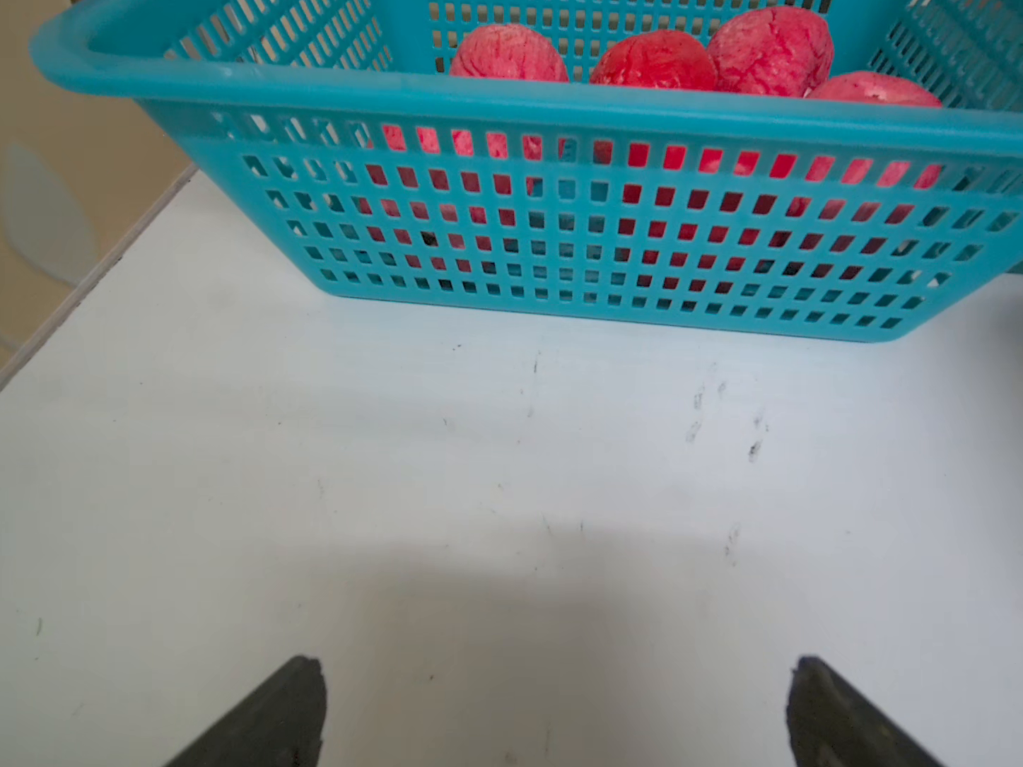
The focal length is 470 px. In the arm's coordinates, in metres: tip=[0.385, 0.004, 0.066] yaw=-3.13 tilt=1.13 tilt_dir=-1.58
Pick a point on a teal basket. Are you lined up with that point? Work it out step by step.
Teal basket: at (655, 206)
Where the gripper would land, going straight down: (550, 719)
Offset right in the picture: about 0.033 m
Offset up in the picture: about 0.131 m
Picture right, in the arm's axes = (cos(yaw), sin(yaw)) = (cos(-3.13), sin(-3.13)) = (-1.000, -0.012)
Picture up, in the arm's axes = (-sin(yaw), cos(yaw)) = (0.012, -1.000)
Move = offset right * picture right + offset up * picture up = 0.033 * (-1.000, -0.012) + 0.131 * (0.012, -1.000) = (-0.031, -0.131) m
Target = tip + move = (0.385, 0.004) + (-0.031, -0.131) = (0.354, -0.127) m
Length of the move = sqrt((-0.031)^2 + (-0.131)^2) = 0.135 m
Lined up (within 0.02 m)? 0.135 >= 0.02, so no
